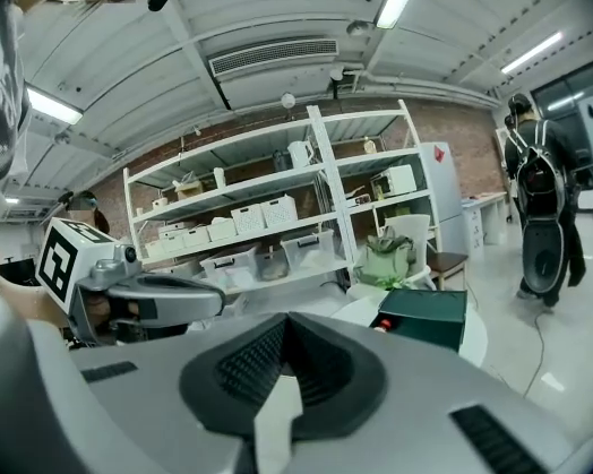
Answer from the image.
### When you look at this picture and think about how far things are from the camera, which would you say is nearer, the red cap at column 383, row 324 or the box at column 426, row 316?
box

### Work out how far the surface at column 337, row 268 is from the camera's viewpoint. (Unit: centimetres)
141

### The surface at column 443, row 184 — depth in centimetres?
142

